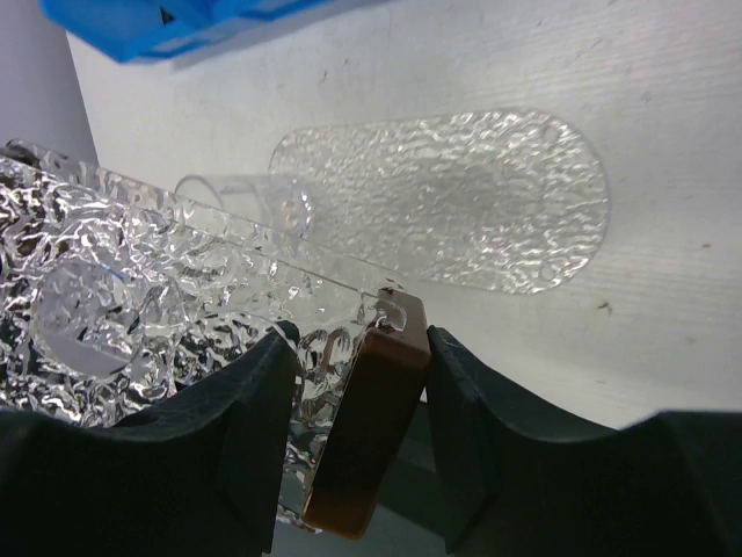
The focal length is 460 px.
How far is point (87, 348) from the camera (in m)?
0.193
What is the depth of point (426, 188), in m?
0.325
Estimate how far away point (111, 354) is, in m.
0.192
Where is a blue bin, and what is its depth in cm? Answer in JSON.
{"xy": [128, 29], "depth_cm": 43.3}
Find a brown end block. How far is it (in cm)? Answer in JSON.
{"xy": [390, 370], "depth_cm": 11.6}
